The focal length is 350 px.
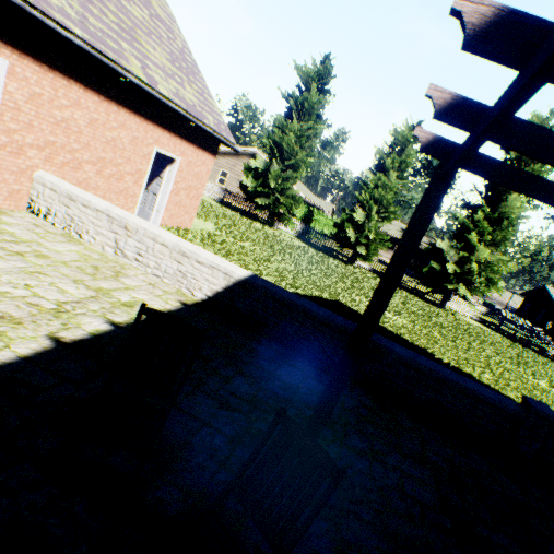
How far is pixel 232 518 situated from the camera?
8.12 ft

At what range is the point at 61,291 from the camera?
482cm

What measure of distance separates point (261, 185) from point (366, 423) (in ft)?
75.7

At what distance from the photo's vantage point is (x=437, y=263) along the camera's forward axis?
23318mm

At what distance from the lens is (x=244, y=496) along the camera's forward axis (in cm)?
193

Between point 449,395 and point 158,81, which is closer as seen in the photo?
point 449,395

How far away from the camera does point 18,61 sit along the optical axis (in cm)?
627

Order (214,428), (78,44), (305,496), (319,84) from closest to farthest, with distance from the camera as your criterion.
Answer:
1. (305,496)
2. (214,428)
3. (78,44)
4. (319,84)

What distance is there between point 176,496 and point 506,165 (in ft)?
11.7

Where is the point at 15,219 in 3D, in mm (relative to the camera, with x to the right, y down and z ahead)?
(-4615, -986, 6746)

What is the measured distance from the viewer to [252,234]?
62.2ft

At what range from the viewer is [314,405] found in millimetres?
4433

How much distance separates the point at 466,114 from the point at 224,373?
3637 mm

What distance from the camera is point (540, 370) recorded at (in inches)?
607

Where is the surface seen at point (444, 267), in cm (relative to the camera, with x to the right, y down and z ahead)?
(1201, -63, 2422)

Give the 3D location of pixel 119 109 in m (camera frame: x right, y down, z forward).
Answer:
(-3.44, -3.65, 8.40)

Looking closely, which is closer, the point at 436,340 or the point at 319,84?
the point at 436,340

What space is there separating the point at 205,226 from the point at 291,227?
567 inches

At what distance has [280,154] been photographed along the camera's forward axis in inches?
1034

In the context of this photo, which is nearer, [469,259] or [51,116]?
[51,116]

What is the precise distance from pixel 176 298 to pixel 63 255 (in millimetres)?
1878

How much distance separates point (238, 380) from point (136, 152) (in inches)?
288

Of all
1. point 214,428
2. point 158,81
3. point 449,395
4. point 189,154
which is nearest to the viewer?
point 214,428
